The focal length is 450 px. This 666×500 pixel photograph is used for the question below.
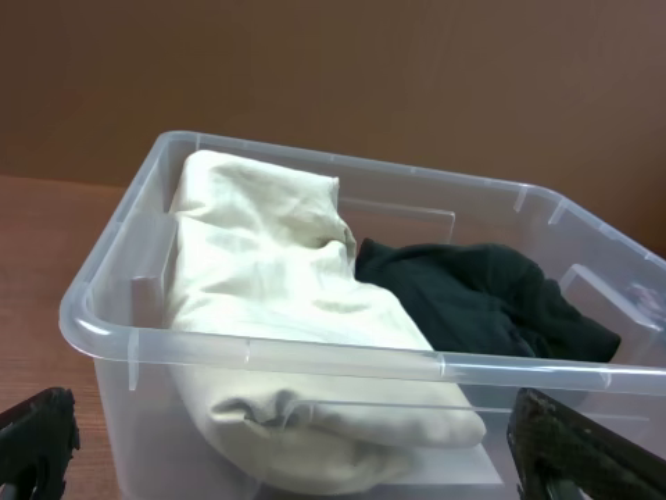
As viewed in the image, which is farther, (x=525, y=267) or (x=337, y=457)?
(x=525, y=267)

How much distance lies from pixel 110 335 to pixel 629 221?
32.74 inches

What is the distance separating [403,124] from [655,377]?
0.447m

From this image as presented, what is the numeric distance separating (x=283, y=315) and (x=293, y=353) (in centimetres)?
11.4

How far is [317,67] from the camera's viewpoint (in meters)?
0.540

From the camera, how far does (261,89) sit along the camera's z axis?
541 mm

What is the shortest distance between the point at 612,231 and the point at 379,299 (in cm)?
21.3

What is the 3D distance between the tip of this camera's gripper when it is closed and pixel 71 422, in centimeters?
4.7

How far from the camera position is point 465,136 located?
0.631 m

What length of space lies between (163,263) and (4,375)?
140 mm

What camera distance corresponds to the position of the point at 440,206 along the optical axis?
1.515 feet

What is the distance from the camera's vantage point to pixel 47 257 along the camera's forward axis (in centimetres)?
40.6

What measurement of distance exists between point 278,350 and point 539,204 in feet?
1.237

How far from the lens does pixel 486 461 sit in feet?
0.844

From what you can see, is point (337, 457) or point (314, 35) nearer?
point (337, 457)

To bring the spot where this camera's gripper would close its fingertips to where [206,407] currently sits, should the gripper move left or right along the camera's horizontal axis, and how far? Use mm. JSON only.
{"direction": "left", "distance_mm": 45}

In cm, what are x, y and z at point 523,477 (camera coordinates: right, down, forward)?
(3.8, 4.6, 9.3)

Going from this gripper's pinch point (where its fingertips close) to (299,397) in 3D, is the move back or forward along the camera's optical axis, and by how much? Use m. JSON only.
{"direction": "forward", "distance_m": 0.098}

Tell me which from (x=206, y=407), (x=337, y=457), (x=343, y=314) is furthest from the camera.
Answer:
(x=343, y=314)

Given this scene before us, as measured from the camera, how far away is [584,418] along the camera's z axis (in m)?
0.080

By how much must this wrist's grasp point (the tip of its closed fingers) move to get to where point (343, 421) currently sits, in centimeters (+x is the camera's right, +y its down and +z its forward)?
(1.3, 4.4, 11.2)

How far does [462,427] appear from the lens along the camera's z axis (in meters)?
0.224

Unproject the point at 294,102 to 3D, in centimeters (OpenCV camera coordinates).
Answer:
(-4.8, -18.4, 55.8)

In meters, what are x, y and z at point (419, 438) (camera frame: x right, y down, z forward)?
(0.042, 0.092, 0.223)

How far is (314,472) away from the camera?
0.223 m

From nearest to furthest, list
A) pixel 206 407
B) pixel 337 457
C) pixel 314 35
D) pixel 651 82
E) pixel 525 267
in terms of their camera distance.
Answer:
pixel 206 407 < pixel 337 457 < pixel 525 267 < pixel 314 35 < pixel 651 82

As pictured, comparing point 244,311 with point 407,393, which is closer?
point 407,393
